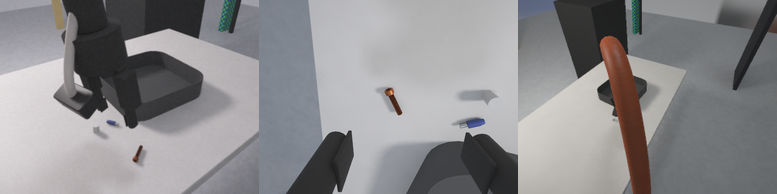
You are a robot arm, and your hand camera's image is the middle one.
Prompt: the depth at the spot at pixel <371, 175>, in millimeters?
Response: 312 mm

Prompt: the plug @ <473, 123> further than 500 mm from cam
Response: no

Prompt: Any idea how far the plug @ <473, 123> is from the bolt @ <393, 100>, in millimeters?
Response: 117 mm

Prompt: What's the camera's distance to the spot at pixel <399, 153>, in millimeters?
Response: 268 mm

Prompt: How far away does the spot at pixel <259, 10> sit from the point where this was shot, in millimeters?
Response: 842 mm

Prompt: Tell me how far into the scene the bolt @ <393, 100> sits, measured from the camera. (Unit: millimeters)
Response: 206 mm

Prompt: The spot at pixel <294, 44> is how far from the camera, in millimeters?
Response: 915 mm

